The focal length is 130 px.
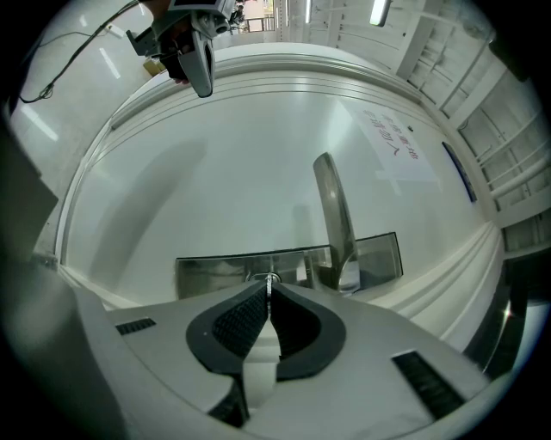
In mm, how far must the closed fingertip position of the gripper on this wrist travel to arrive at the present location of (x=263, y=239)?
66

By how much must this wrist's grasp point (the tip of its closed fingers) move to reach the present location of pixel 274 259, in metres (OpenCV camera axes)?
(0.006, -0.003, 0.046)

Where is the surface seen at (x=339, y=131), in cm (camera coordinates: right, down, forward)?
(13.9, -18.5, 23.2)

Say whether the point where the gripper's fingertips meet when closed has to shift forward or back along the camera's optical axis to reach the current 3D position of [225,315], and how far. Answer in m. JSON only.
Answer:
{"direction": "back", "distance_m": 0.054}

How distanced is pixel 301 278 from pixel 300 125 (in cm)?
28.1

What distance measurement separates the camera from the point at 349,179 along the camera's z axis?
0.194m

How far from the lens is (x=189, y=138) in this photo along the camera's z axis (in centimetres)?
23.7

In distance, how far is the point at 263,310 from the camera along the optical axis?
92mm

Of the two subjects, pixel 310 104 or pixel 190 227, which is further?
pixel 310 104

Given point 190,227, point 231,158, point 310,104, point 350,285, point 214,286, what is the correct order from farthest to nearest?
point 310,104 > point 231,158 > point 190,227 > point 214,286 > point 350,285

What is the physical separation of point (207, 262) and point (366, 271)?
0.687 ft

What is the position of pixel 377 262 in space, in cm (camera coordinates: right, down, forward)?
(14.3, 6.2, 14.8)

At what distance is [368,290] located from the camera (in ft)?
0.449

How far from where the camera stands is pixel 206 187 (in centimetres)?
19.4

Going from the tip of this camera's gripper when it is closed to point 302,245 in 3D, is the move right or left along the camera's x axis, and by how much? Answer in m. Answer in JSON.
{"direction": "right", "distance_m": 0.043}

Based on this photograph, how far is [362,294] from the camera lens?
0.446 feet

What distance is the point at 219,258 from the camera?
157 millimetres

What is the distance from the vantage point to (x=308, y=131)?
0.231 meters

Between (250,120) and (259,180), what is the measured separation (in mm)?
167

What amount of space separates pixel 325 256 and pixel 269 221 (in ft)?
0.282

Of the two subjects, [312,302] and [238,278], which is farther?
[238,278]

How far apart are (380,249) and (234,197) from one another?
8.90 inches

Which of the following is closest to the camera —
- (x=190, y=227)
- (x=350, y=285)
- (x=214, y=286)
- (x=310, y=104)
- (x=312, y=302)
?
(x=312, y=302)

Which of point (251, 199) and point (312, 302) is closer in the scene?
point (312, 302)

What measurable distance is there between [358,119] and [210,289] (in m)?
0.464

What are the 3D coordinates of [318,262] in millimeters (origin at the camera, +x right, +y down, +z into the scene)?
(53, 54, 147)

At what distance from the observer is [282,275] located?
14.4cm
